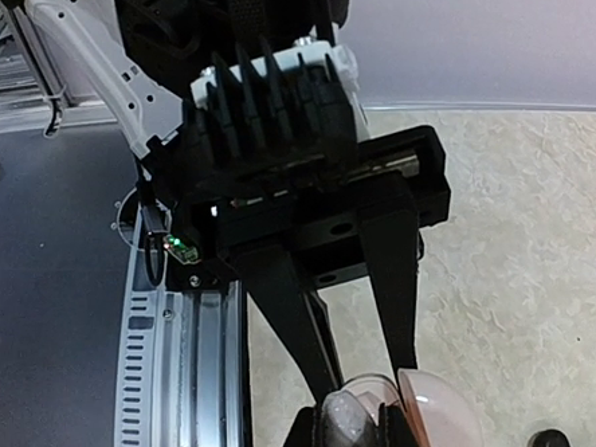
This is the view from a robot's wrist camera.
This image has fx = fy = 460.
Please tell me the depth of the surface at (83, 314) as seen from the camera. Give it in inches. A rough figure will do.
19 in.
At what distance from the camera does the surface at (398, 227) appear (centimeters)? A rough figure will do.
15 cm.
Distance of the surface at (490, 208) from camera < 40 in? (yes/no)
Yes.
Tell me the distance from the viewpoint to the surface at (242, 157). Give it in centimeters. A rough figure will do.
9 cm.
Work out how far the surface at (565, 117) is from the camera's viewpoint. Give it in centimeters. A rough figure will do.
61 cm.
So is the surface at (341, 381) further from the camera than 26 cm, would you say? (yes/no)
No.
